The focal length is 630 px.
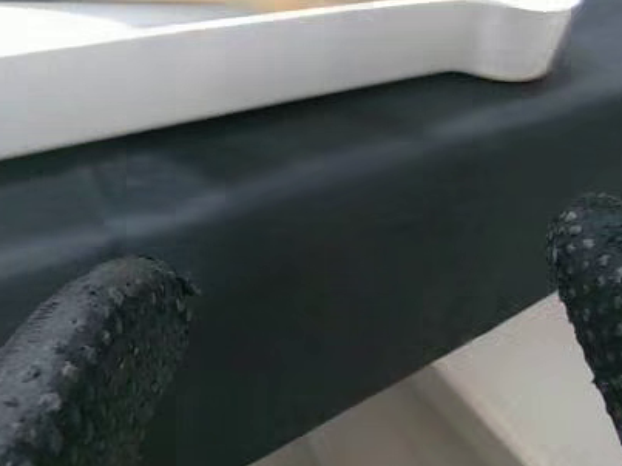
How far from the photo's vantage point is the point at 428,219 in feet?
0.654

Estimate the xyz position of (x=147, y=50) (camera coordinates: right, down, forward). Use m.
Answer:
(-0.043, -0.048, 0.166)

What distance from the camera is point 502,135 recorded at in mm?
203

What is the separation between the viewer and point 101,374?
0.071 meters

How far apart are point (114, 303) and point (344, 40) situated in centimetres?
13.8

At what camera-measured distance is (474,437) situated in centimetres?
85.9

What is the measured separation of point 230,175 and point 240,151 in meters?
0.011

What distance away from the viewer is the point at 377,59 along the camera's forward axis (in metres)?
0.204

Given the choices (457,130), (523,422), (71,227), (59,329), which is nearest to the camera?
(59,329)

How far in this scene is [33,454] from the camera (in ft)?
0.196

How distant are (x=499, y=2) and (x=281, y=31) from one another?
0.277 ft

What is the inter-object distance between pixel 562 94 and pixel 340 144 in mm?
99

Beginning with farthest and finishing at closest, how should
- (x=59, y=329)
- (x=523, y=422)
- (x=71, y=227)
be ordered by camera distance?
(x=523, y=422) → (x=71, y=227) → (x=59, y=329)

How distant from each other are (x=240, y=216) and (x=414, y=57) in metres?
0.092

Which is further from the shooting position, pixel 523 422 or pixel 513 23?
pixel 523 422

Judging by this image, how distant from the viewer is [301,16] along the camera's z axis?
18.0 centimetres

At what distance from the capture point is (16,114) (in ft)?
0.528

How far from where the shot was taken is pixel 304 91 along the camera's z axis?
199mm

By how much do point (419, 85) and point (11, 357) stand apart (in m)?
0.181

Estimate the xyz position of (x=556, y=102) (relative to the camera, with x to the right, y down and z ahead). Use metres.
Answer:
(0.089, -0.047, 0.223)

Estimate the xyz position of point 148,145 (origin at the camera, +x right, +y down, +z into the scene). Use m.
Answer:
(-0.045, -0.025, 0.177)

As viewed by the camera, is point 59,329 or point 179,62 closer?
point 59,329
